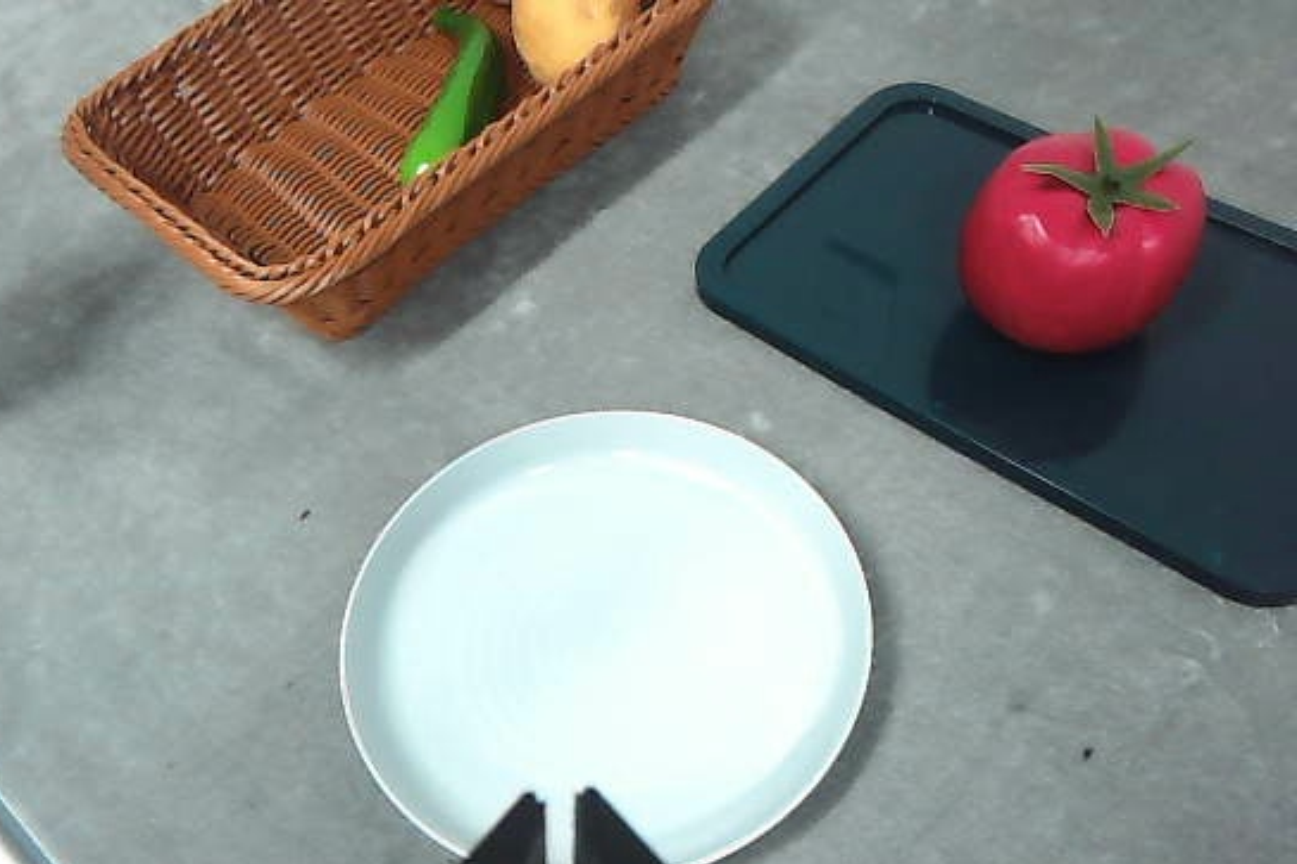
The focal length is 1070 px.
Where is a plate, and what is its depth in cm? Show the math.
Pixel: (608, 641)
Edges: (347, 616), (869, 660)
Apparent span = √((869 − 347)² + (660 − 616)²) = 524 px
Real span ≈ 18.4 cm
Distance from the camera = focal length × real span / apparent span = 1070 × 18.4 / 524 = 37.6 cm
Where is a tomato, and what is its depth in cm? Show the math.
Pixel: (1084, 236)
Edges: (984, 185), (1174, 294)
Apparent span = √((1174 − 984)² + (294 − 185)²) = 219 px
Real span ≈ 7.6 cm
Distance from the camera = focal length × real span / apparent span = 1070 × 7.6 / 219 = 37.1 cm
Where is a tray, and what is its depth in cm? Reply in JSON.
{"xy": [1202, 453], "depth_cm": 38.6}
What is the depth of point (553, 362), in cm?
46.2
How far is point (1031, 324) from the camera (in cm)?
39.4
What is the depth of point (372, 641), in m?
0.39
